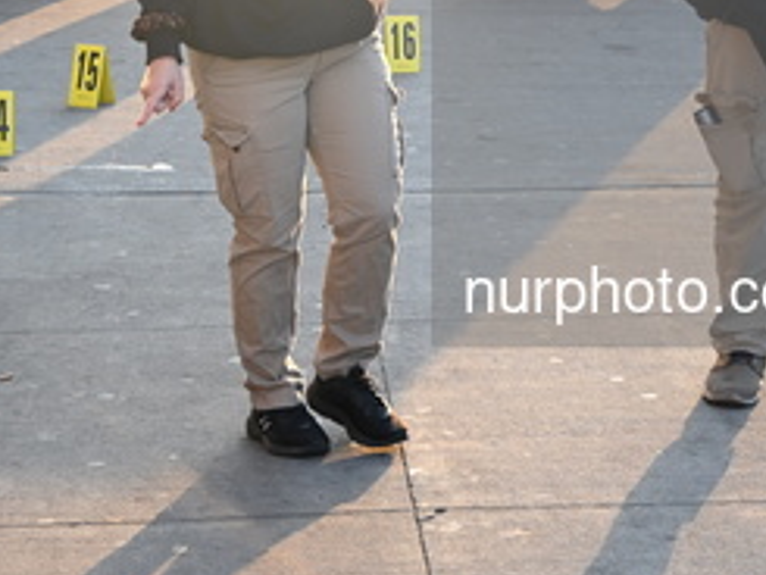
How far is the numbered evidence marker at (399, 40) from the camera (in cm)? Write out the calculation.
Opposite edges: (402, 14), (402, 74)
Real size parallel to the image plane ≈ 22.1 cm
Size in pixels = 74 - 14 = 60 px
Focal length ≈ 2780 px
Distance = focal length × real size / size in pixels = 2780 × 22.1 / 60 = 1024.0 cm
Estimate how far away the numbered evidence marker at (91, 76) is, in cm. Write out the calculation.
Opposite edges: (91, 44), (91, 109)
Real size parallel to the image plane ≈ 22.6 cm
Size in pixels = 109 - 44 = 65 px
Distance = focal length × real size / size in pixels = 2780 × 22.6 / 65 = 966.6 cm
